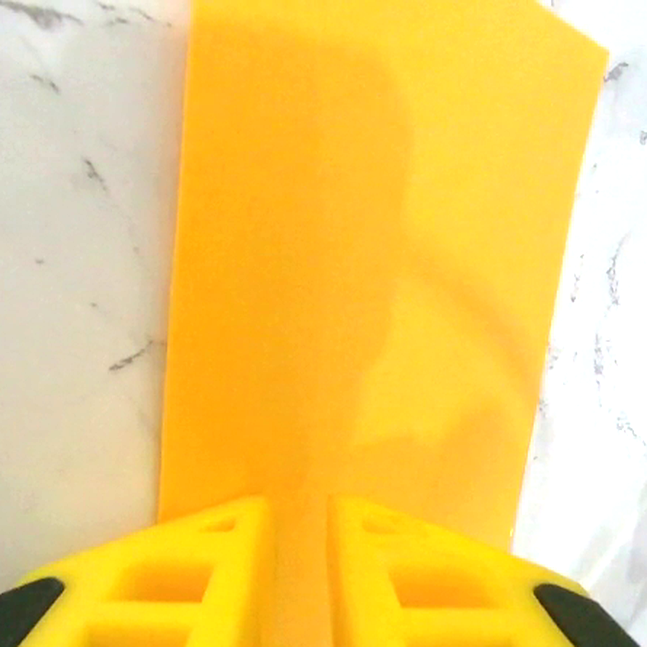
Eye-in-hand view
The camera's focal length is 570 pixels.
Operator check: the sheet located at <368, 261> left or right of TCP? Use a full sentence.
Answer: The sheet located at <368, 261> lies to the gripper's right.
